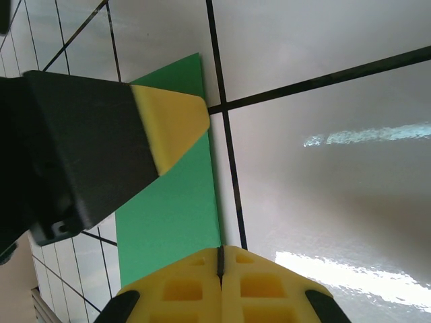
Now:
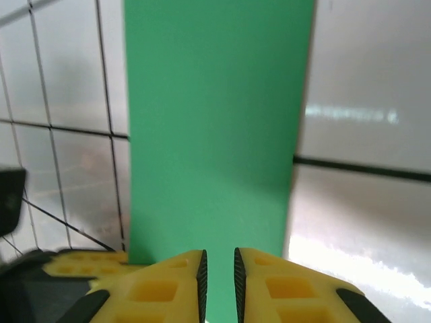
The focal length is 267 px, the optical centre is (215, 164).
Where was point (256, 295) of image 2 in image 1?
on the gripper
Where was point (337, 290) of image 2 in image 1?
on the gripper
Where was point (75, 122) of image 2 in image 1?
hidden
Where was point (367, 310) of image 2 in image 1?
on the gripper
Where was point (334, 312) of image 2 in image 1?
on the gripper
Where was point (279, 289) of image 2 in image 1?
on the gripper
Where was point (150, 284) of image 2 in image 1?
on the gripper
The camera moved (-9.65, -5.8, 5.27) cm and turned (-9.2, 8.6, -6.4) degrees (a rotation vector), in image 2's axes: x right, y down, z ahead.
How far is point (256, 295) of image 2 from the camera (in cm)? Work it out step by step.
Same point in image 1: it moves with the camera, so can't triangulate
Depth ≈ 6.1 cm
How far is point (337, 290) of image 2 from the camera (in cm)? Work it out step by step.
Same point in image 1: it moves with the camera, so can't triangulate
Depth ≈ 6.2 cm
